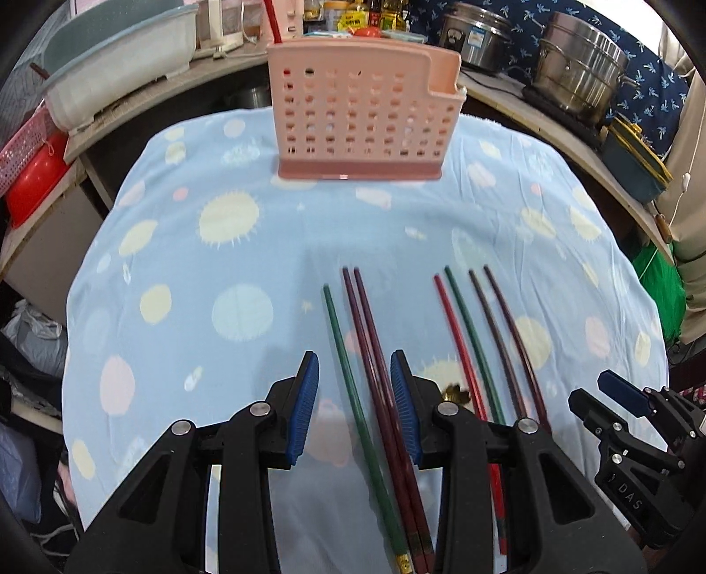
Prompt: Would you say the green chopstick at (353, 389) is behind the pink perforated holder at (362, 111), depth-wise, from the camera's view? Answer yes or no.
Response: no

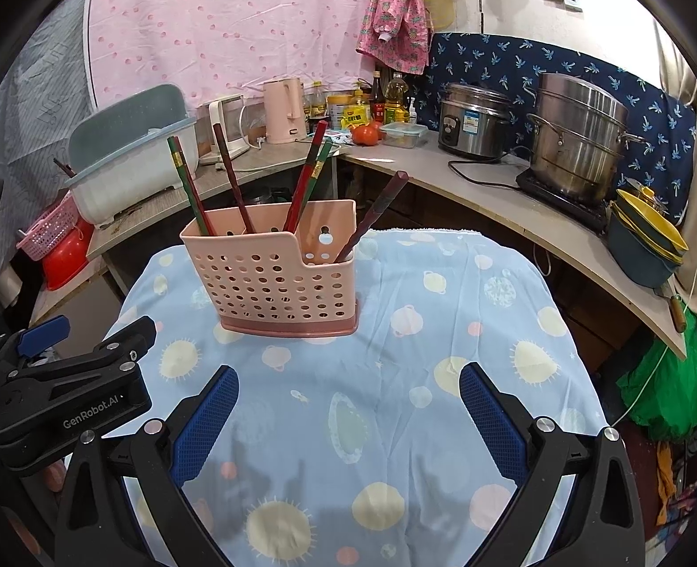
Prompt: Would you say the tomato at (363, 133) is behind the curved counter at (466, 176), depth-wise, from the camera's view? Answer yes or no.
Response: yes

